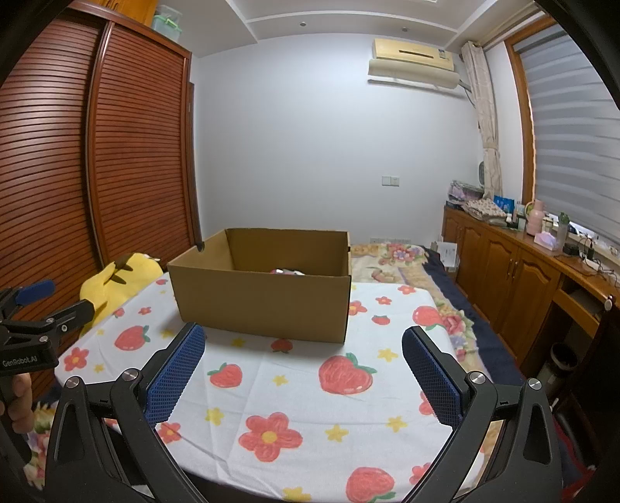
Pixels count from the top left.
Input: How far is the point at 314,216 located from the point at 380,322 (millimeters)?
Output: 1941 mm
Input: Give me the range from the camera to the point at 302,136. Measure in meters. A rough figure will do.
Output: 2.01 m
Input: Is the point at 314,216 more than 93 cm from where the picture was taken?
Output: yes
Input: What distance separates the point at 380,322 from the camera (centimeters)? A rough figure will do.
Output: 41 cm
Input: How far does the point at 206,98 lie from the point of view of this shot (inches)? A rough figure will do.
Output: 76 in
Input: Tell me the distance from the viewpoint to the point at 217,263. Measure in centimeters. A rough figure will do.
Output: 52 cm
